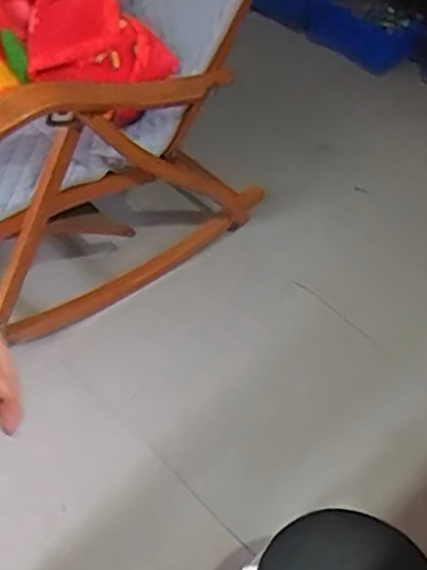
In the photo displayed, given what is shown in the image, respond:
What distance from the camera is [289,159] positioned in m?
2.094

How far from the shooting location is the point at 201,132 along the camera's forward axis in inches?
85.00

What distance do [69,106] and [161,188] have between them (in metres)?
0.739

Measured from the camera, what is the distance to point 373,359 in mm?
1611

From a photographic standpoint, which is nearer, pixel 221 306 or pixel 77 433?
pixel 77 433

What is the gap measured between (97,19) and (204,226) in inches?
21.93

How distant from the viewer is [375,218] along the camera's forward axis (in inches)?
80.27

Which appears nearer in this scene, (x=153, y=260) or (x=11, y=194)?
(x=11, y=194)

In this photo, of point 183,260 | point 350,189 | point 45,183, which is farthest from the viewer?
point 350,189

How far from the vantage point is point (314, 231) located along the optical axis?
78.09 inches

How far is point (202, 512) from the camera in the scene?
1.302 meters

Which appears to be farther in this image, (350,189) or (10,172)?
(350,189)

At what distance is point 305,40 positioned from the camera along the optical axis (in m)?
2.406

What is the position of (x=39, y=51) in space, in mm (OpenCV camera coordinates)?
(-372, -496, 1480)

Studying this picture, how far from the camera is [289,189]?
81.07 inches

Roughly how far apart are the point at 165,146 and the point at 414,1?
4.204ft

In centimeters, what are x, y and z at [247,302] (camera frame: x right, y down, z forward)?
(9.0, 4.7, 177.2)

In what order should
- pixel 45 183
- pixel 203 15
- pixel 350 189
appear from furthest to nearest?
pixel 350 189 > pixel 203 15 > pixel 45 183

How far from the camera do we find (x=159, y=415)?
146.1cm

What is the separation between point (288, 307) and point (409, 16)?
1.191 m

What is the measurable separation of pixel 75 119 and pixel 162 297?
656 millimetres

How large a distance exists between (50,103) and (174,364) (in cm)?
68.3

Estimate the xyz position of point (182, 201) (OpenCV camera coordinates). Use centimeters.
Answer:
(-8.6, -23.4, 191.4)
